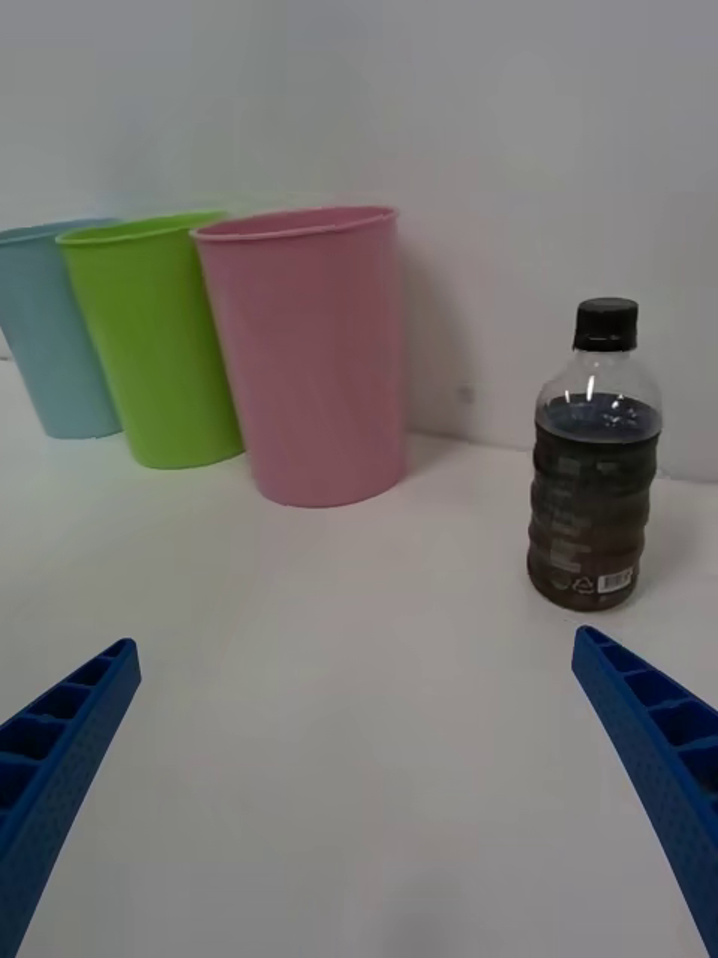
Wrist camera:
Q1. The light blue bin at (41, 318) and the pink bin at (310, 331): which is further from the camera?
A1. light blue bin

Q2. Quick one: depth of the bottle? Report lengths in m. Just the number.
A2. 0.308

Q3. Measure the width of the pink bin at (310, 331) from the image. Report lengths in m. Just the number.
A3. 0.144

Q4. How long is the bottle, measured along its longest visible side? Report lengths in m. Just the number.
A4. 0.184

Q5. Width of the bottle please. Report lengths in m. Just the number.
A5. 0.064

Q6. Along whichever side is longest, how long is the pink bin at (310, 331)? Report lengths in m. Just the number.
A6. 0.262

